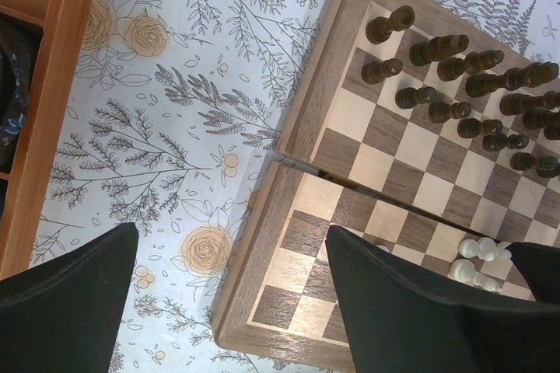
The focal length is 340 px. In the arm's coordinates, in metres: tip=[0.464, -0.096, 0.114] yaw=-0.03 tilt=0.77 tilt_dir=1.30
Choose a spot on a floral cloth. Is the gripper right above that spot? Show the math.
Floral cloth: at (189, 70)
Going straight down, the gripper lands at: (202, 196)
Error right in the image ≈ -0.009 m
Error up in the image ≈ 0.092 m
Image right, in the arm's axes = (cos(yaw), sin(yaw)) = (cos(-0.03), sin(-0.03)) = (1.000, -0.030)
Image up, in the arm's axes = (-sin(yaw), cos(yaw)) = (0.030, 1.000)
Move = error right * image right + error up * image up = -0.009 * (1.000, -0.030) + 0.092 * (0.030, 1.000) = (-0.006, 0.092) m
Target = tip + move = (0.464, -0.096) + (-0.006, 0.092) = (0.458, -0.004) m
Distance to move = sqrt((-0.006)^2 + 0.092^2) = 0.092 m
Lined up (within 0.02 m)? 0.092 >= 0.02, so no
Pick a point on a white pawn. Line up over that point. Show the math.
White pawn: at (468, 246)
Going straight down, the gripper lands at: (202, 196)
Error right in the image ≈ 0.215 m
Error up in the image ≈ -0.043 m
Image right, in the arm's axes = (cos(yaw), sin(yaw)) = (cos(-0.03), sin(-0.03)) = (1.000, -0.030)
Image up, in the arm's axes = (-sin(yaw), cos(yaw)) = (0.030, 1.000)
Move = error right * image right + error up * image up = 0.215 * (1.000, -0.030) + (-0.043) * (0.030, 1.000) = (0.214, -0.049) m
Target = tip + move = (0.464, -0.096) + (0.214, -0.049) = (0.678, -0.145) m
Distance to move = sqrt(0.214^2 + (-0.049)^2) = 0.220 m
Already lined up (within 0.02 m)? 0.220 >= 0.02, so no
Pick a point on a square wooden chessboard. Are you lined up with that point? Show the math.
Square wooden chessboard: at (276, 320)
Going straight down, the gripper lands at: (202, 196)
Error right in the image ≈ 0.053 m
Error up in the image ≈ -0.092 m
Image right, in the arm's axes = (cos(yaw), sin(yaw)) = (cos(-0.03), sin(-0.03)) = (1.000, -0.030)
Image up, in the arm's axes = (-sin(yaw), cos(yaw)) = (0.030, 1.000)
Move = error right * image right + error up * image up = 0.053 * (1.000, -0.030) + (-0.092) * (0.030, 1.000) = (0.050, -0.094) m
Target = tip + move = (0.464, -0.096) + (0.050, -0.094) = (0.514, -0.190) m
Distance to move = sqrt(0.050^2 + (-0.094)^2) = 0.106 m
Lined up (within 0.02 m)? 0.106 >= 0.02, so no
